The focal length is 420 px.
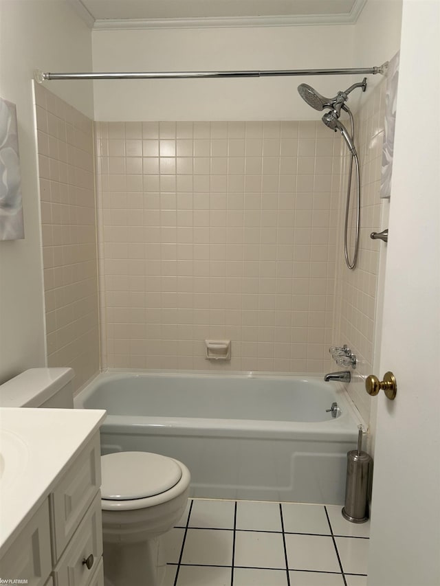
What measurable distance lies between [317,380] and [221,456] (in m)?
0.85

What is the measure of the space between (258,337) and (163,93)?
1606mm

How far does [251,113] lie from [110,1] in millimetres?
951

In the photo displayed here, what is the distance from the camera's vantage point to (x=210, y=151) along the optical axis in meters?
2.57

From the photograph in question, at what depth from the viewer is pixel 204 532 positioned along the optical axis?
6.14 ft

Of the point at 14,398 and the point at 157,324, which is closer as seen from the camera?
the point at 14,398

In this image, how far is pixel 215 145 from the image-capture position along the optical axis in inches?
101

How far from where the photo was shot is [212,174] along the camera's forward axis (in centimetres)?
259

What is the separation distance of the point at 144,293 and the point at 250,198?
35.3 inches

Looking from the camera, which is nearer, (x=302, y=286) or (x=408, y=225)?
(x=408, y=225)

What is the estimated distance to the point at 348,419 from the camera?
2109mm

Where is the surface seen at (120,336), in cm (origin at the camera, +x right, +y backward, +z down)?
(-65, -277, 29)

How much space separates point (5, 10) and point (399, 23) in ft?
5.09

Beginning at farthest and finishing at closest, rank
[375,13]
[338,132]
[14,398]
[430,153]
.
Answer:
[338,132] → [375,13] → [14,398] → [430,153]

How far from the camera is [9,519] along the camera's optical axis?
2.30 feet

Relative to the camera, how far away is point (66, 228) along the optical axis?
2217 millimetres

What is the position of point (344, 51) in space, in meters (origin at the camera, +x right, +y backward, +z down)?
(0.72, -2.44, -1.39)

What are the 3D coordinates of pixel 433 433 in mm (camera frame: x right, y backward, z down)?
(375, -744, 246)

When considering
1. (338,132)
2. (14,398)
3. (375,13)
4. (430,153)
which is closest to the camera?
(430,153)

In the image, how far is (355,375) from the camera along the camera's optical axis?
2.27 m

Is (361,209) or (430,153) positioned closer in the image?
(430,153)

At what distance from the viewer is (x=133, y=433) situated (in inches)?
81.7

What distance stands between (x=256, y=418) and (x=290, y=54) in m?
2.20
